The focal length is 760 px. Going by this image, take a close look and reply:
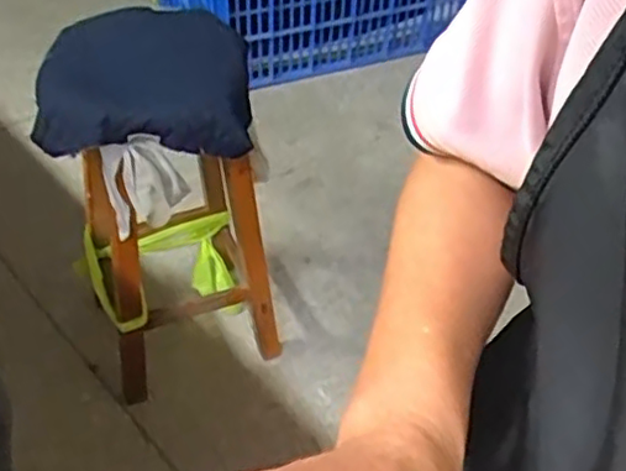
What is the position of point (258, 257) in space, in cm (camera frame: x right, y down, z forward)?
(-9.0, 3.7, 124.9)

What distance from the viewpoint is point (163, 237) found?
1.382 metres

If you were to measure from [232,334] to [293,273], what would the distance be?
0.671 feet

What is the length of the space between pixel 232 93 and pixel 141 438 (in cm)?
64.5

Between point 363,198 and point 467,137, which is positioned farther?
point 363,198

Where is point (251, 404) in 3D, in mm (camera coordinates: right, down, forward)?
(-113, 309, 1376)

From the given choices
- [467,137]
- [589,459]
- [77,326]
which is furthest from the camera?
[77,326]

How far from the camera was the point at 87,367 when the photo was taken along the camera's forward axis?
1.425m

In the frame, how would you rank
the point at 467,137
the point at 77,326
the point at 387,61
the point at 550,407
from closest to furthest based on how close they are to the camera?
the point at 550,407, the point at 467,137, the point at 77,326, the point at 387,61

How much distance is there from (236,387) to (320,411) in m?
0.160

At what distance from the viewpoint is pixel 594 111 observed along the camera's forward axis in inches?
9.28

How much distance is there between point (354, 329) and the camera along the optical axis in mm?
1549

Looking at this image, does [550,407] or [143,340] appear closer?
[550,407]

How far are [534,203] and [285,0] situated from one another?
1687mm

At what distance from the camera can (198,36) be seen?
1.063 metres

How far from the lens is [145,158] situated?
100.5 centimetres

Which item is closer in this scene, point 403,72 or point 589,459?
point 589,459

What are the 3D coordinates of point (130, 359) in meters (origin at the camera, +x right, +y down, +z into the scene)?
(-0.331, 0.223, 1.362)

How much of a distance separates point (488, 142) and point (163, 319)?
965mm

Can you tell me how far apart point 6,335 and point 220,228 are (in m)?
0.460

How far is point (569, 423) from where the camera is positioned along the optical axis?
25.3 cm

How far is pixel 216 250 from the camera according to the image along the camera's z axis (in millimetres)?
1477

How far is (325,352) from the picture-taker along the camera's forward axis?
4.748 ft
